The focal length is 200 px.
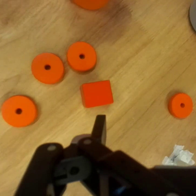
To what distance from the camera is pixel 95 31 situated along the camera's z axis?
26.5 centimetres

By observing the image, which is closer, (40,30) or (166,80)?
(40,30)

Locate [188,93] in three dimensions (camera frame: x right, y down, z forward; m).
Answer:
(0.137, -0.006, 0.288)

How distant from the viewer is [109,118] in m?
0.266

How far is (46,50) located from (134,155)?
0.586 feet

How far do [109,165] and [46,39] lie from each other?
0.206 m

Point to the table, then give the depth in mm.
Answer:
(142, 67), 276 mm

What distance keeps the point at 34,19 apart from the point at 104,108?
0.453ft

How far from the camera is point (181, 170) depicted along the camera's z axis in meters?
0.091

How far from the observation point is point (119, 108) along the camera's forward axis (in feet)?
0.880

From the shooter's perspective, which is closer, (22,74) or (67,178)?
(67,178)

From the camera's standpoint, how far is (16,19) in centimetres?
24.8

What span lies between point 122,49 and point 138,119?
0.323ft

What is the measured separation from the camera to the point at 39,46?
0.827 feet

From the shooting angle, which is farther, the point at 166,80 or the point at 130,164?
the point at 166,80

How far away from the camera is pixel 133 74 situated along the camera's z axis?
0.894 ft

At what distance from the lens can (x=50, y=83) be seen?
9.64 inches

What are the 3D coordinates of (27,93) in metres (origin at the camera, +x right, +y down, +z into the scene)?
(-0.083, -0.005, 0.249)
